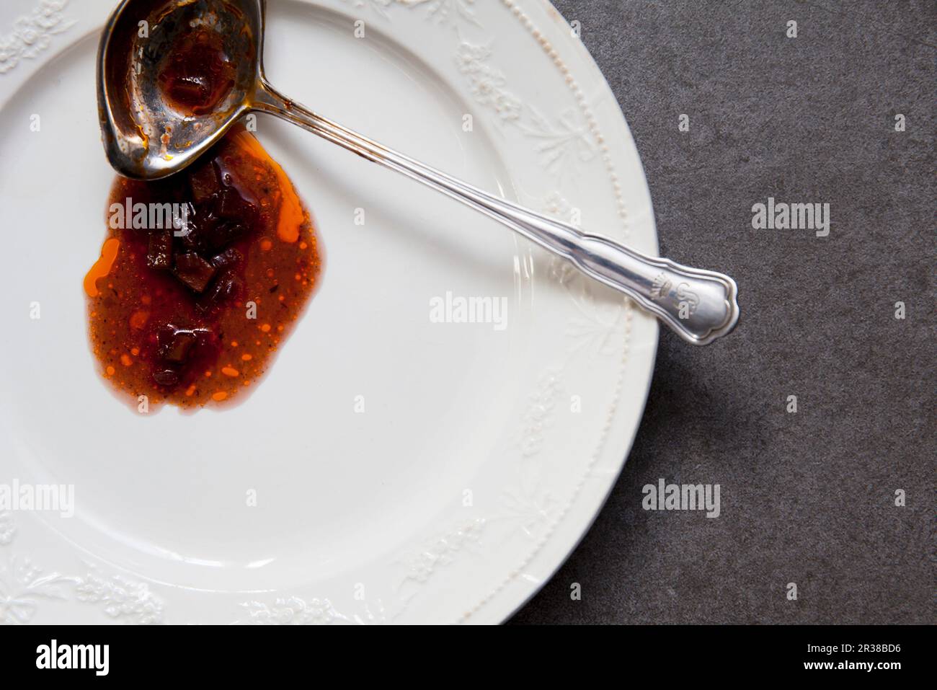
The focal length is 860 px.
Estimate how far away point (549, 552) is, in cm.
27.0
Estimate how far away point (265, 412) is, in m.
0.284
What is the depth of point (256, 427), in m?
0.284
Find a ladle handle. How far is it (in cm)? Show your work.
Location: (591, 254)
Opposite edges: (258, 93), (734, 321)
Size in pixels = sqrt((734 - 258)^2 + (321 - 93)^2) = 528 px
Actual size: about 16.3 cm
Depth = focal length * actual size / size in pixels = 860 * 16.3 / 528 = 26.5 cm
